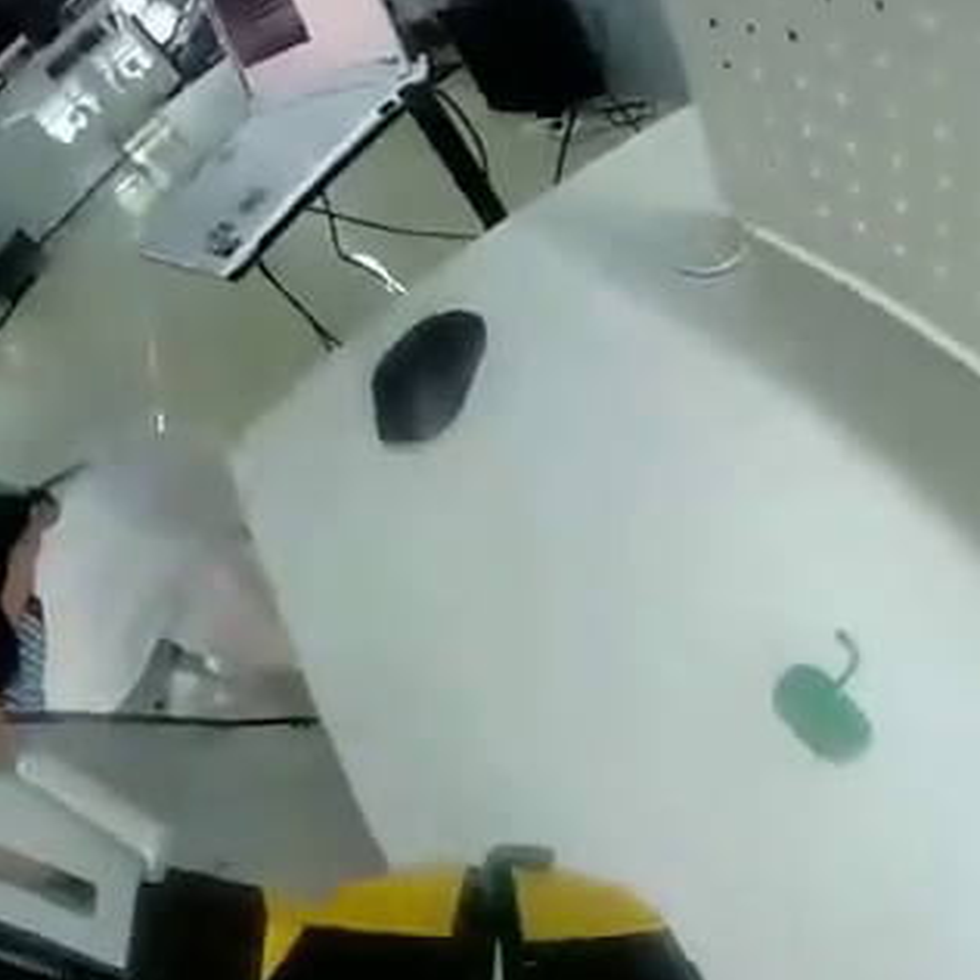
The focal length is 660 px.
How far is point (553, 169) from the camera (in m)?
1.995
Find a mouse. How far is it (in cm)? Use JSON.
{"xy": [420, 386], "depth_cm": 39.4}
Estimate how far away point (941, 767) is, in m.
0.198
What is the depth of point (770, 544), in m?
0.273
